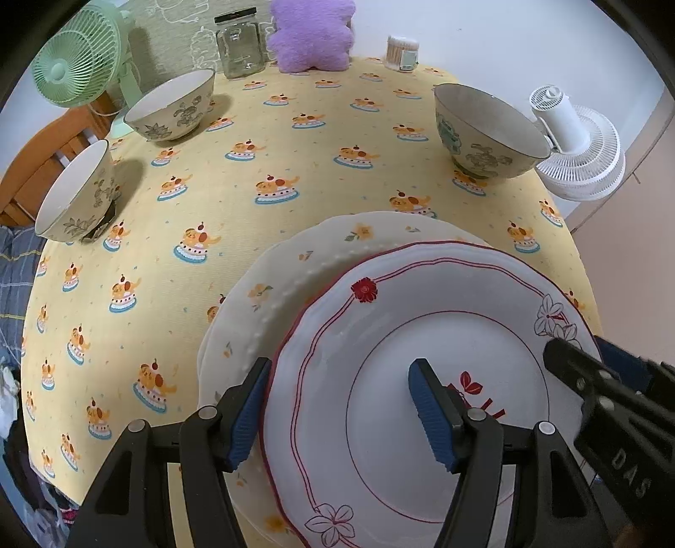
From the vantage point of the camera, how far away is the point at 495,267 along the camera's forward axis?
122 millimetres

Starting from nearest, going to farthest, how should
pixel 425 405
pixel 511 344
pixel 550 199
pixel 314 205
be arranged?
pixel 425 405
pixel 511 344
pixel 314 205
pixel 550 199

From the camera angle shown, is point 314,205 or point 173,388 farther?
point 314,205

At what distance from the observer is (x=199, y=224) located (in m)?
0.190

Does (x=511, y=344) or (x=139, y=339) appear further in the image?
(x=139, y=339)

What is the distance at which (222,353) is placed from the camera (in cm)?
11.4

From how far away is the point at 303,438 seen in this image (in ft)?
0.316

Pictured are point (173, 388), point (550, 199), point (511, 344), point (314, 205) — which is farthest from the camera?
point (550, 199)

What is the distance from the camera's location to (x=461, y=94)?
0.621ft

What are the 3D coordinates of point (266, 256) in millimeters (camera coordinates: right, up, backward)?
(-39, 20, -134)

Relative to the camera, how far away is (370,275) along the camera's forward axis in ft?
0.395

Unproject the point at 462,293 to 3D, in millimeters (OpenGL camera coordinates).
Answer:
(65, 1, -127)

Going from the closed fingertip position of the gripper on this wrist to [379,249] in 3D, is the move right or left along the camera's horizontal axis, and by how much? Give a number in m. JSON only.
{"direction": "right", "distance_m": 0.021}

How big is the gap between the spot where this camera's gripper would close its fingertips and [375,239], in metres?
0.068

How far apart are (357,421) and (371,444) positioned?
1.4 cm

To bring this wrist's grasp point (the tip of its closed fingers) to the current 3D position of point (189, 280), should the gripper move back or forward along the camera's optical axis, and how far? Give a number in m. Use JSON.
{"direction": "forward", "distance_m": 0.041}

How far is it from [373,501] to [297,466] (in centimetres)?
4.3

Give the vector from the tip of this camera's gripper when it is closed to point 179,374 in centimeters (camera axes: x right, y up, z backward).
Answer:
(-10.9, -2.0, -1.6)

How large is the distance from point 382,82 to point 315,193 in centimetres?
27.2

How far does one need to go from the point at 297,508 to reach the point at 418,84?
50.5cm

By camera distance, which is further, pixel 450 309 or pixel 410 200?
pixel 410 200

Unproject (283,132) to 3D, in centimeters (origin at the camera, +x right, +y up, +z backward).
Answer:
(-6.1, 17.3, -23.5)

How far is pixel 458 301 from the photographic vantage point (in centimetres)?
12.8

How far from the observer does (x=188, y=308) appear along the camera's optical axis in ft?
0.536

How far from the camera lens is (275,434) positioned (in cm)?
9.1

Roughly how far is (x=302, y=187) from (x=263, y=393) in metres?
0.168
